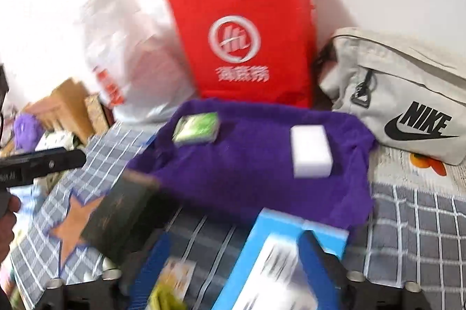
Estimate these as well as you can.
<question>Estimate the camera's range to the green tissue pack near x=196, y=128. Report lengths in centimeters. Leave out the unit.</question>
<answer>35.7</answer>
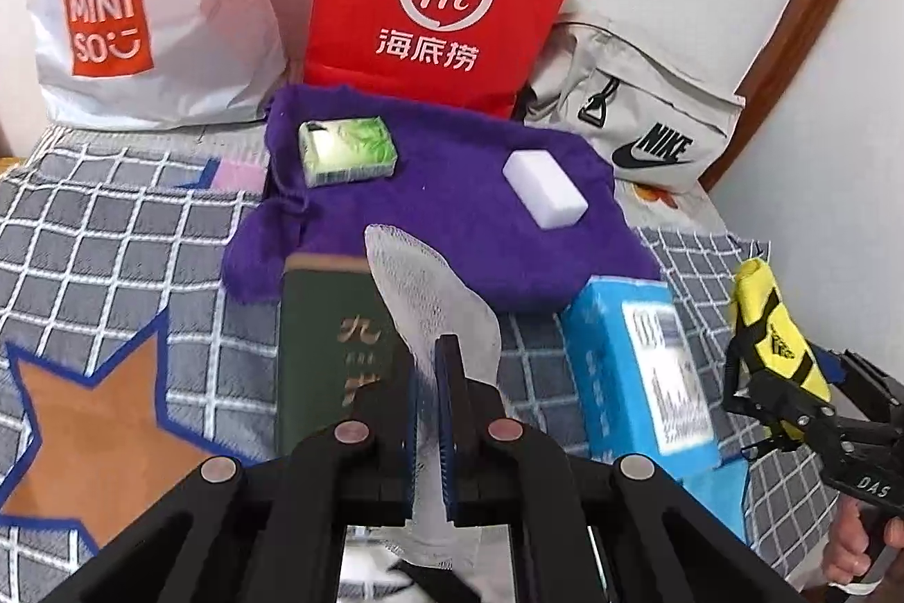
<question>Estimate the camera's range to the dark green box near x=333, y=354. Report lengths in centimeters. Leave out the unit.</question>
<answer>19.8</answer>
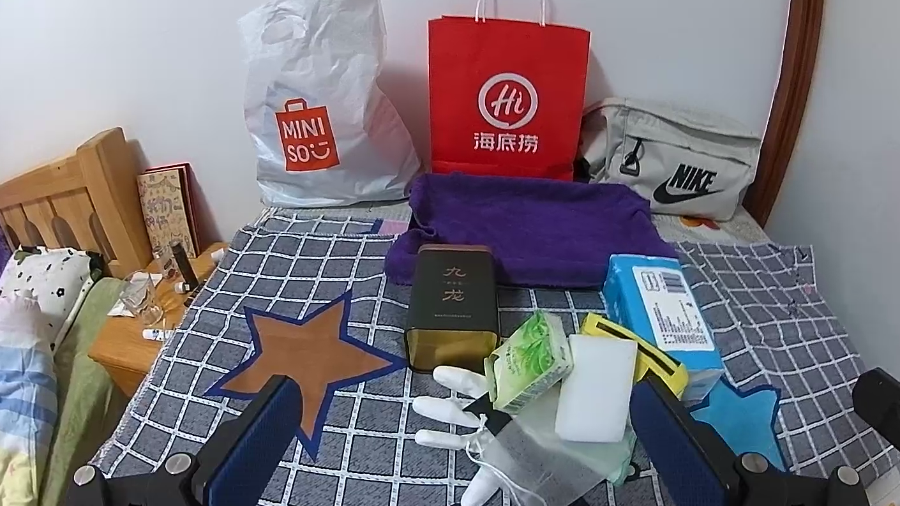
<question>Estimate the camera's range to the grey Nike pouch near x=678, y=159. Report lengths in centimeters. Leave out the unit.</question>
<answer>55.2</answer>
